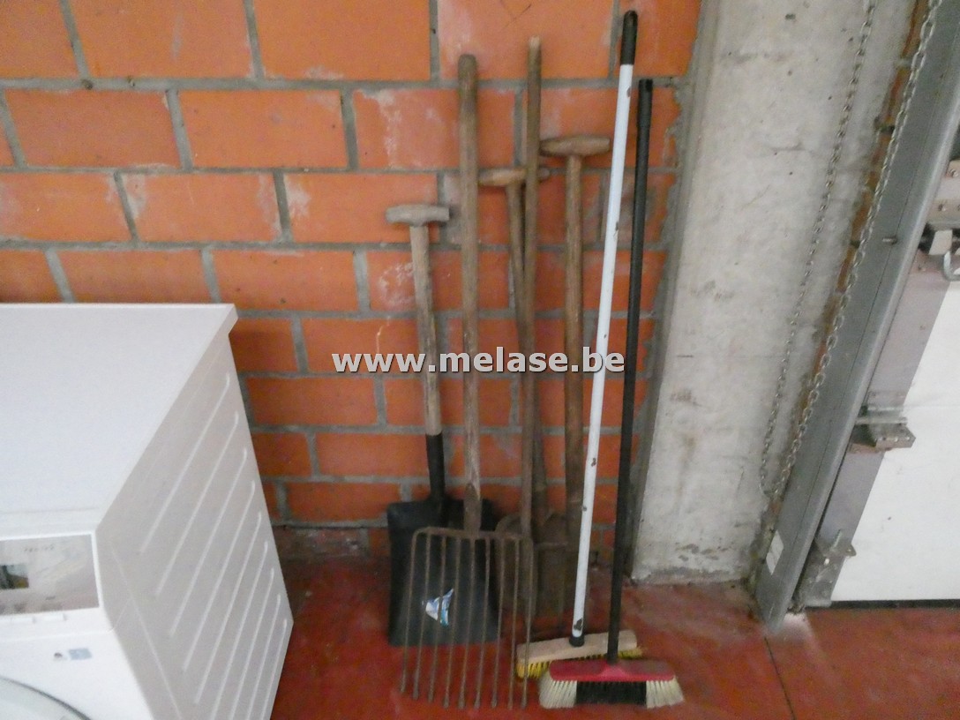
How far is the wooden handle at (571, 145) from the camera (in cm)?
119.1
